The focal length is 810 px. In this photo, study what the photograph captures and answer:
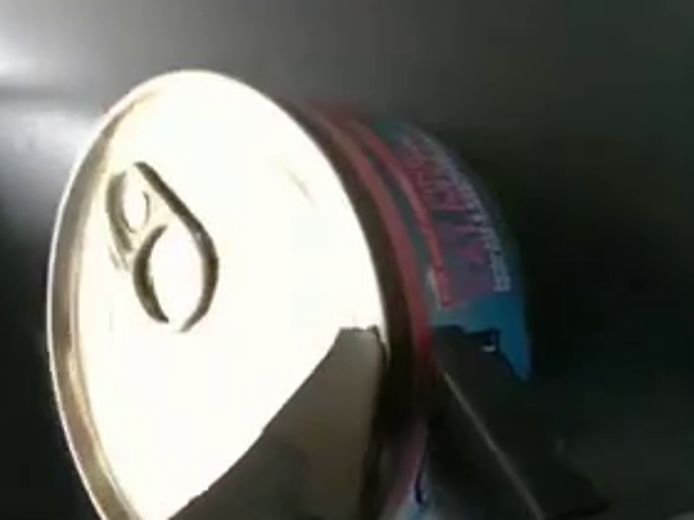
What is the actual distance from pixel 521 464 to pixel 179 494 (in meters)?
0.08

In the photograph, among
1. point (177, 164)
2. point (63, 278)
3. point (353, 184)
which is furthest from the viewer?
point (63, 278)

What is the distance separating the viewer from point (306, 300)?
11.2 cm

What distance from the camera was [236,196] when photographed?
120 mm

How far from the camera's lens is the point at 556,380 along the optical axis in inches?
4.85

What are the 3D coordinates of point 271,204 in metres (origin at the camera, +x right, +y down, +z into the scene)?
(-0.011, -0.008, 0.116)

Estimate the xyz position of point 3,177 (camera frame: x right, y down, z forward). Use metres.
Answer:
(-0.099, -0.024, 0.229)

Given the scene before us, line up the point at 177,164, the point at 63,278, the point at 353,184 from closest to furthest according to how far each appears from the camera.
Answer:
the point at 353,184, the point at 177,164, the point at 63,278

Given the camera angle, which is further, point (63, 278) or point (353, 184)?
point (63, 278)

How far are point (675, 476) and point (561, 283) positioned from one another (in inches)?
1.22

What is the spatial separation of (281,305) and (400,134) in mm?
32

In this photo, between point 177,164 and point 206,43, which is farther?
point 206,43

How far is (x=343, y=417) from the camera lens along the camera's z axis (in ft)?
0.26

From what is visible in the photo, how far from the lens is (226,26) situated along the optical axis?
162 millimetres

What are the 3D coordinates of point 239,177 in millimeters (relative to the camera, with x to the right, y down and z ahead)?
(-16, -12, 119)

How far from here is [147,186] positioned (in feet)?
0.43

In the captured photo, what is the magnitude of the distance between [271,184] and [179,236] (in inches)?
0.87

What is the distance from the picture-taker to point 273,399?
11.8 centimetres

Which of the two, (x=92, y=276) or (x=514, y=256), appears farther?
(x=92, y=276)

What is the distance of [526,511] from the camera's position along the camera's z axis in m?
0.06

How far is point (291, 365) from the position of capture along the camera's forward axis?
0.12m

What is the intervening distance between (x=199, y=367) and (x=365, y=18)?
66 mm
